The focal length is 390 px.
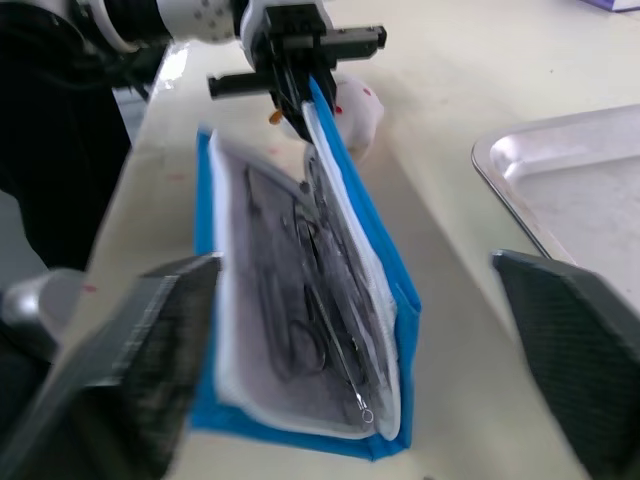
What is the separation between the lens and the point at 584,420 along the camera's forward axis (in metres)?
0.068

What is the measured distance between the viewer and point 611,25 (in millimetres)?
483

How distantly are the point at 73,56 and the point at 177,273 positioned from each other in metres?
0.348

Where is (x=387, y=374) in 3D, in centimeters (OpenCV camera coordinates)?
(2.3, 4.6, 13.3)

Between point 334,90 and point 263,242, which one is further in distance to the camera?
point 334,90

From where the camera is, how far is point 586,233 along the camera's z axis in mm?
236

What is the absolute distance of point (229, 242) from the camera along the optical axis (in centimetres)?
16.7

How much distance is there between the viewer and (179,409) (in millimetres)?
72

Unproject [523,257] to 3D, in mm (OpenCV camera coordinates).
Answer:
(47, 5, 91)

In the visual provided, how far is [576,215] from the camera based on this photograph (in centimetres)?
24.7

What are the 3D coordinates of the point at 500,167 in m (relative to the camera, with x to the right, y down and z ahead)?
(0.128, -0.050, 0.277)

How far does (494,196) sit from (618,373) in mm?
218

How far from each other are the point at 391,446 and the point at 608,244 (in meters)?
0.177

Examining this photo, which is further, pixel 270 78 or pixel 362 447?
pixel 270 78

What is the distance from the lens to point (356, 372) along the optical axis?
0.529 feet

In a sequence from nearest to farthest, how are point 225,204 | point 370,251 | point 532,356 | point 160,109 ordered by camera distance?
point 532,356, point 370,251, point 225,204, point 160,109

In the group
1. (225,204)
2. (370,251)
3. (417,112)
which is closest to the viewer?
(370,251)

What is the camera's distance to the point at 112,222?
0.948 ft

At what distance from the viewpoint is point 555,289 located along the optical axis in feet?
0.245

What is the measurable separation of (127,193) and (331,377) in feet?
0.787

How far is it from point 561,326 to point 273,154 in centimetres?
28.8

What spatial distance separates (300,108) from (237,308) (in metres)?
0.134

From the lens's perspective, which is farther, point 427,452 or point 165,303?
point 427,452
